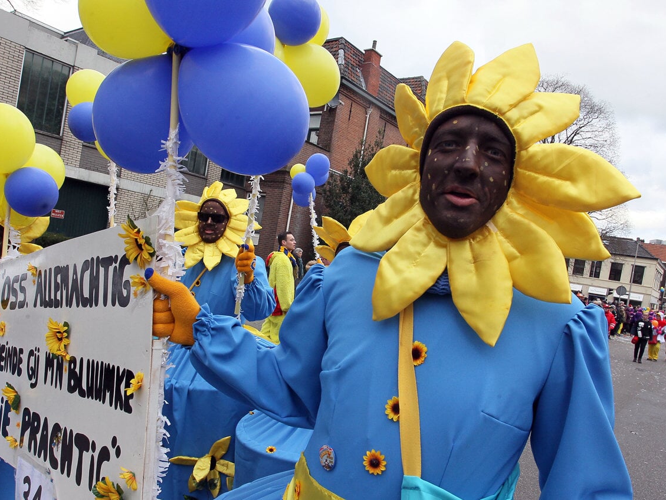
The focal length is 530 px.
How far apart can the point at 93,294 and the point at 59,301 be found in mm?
321

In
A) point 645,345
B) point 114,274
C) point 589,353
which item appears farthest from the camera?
point 645,345

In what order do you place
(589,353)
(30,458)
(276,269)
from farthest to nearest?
(276,269) > (30,458) > (589,353)

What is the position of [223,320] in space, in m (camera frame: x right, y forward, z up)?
(-0.36, 1.75, -0.23)

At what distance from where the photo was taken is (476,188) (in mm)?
1537

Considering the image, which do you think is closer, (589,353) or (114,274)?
(589,353)

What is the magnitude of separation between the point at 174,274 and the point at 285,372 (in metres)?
0.49

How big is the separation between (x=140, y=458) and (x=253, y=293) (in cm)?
265

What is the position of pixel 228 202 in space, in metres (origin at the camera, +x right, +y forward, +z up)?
(-0.87, 4.38, 0.39)

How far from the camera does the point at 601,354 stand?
4.77 feet

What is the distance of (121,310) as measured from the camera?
168 cm

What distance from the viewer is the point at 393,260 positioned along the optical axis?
1592mm

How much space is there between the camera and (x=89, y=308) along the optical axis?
1.85m

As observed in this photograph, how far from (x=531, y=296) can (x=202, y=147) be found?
1039mm

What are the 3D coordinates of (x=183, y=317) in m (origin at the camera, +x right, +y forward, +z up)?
(-0.46, 1.63, -0.21)

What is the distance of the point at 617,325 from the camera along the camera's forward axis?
27.4 metres

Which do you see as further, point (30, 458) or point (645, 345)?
point (645, 345)

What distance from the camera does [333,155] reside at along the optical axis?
742 inches

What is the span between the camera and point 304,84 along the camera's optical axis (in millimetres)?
2994

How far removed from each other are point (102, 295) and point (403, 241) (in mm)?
1029

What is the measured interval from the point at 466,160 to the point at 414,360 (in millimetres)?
575

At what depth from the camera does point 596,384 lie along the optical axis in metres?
1.45

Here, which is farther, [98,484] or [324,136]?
[324,136]
